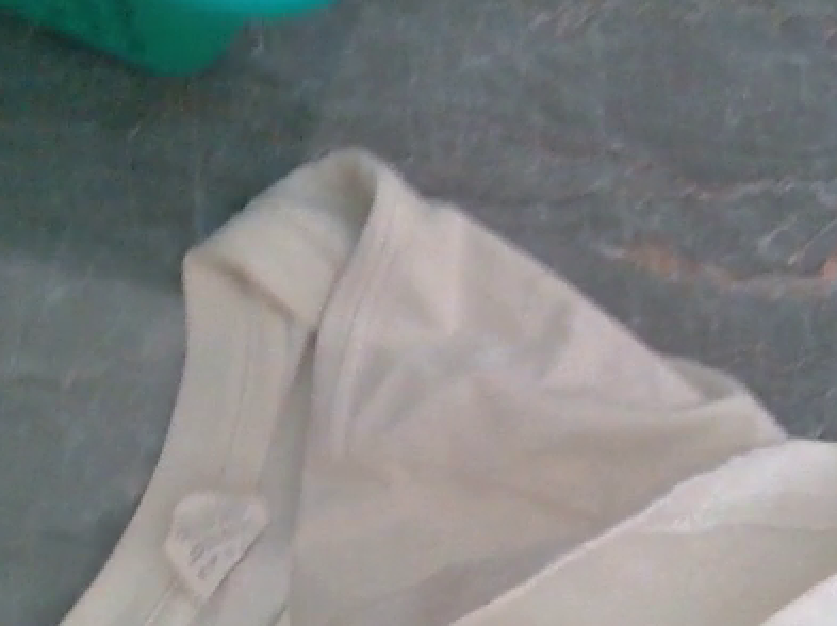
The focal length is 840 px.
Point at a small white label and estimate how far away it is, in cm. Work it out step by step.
Location: (214, 529)
Endpoints: (175, 572), (238, 497)
Size in pixels = sqrt((238 - 175)^2 + (572 - 497)^2) = 98 px
Physical size: about 2.7 cm
Depth = focal length * physical size / size in pixels = 840 * 2.7 / 98 = 23.1 cm
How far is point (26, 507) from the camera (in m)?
0.223
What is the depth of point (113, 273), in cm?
23.7
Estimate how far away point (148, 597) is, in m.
0.228
